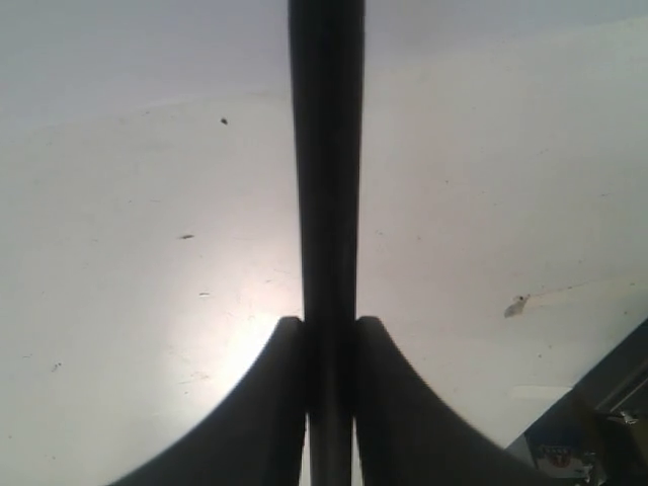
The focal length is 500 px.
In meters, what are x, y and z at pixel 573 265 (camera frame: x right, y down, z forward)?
(0.102, 0.018, 0.204)

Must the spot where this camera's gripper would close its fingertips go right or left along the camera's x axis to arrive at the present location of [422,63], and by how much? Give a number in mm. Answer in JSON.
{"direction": "right", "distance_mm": 25}

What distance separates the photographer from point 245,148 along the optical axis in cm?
15.7

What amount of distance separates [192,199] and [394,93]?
0.260 ft

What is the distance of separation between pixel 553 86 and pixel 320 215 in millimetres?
88

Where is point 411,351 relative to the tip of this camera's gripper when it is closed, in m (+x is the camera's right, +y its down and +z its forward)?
(0.045, 0.037, 0.142)

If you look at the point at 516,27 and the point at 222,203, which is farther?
the point at 222,203

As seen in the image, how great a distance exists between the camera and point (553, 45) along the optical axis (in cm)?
13.0

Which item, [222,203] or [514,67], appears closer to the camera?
[514,67]

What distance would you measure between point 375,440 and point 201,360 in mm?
207

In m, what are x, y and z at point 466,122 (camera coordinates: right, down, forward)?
(0.043, -0.029, 0.149)

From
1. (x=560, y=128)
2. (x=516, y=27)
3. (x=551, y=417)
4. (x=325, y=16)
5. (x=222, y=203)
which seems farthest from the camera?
(x=551, y=417)

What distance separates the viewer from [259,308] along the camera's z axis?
0.23 metres

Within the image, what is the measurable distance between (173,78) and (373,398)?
0.10m

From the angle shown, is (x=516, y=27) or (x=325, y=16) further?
(x=516, y=27)

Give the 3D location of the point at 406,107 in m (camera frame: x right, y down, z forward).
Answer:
(0.024, -0.033, 0.145)

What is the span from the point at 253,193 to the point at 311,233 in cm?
8.2

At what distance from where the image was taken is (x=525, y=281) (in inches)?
8.36

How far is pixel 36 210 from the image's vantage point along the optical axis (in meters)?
0.18

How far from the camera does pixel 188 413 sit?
0.33 meters

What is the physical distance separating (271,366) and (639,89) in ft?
0.41

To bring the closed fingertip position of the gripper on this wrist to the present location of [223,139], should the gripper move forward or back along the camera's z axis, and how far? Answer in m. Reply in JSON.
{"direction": "forward", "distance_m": 0.034}

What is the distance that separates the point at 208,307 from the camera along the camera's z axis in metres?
0.23

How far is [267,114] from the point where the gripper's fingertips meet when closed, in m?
0.07

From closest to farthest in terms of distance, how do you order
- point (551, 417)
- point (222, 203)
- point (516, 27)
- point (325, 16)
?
point (325, 16) → point (516, 27) → point (222, 203) → point (551, 417)

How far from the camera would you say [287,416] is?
3.14 inches

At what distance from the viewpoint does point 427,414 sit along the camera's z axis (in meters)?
0.08
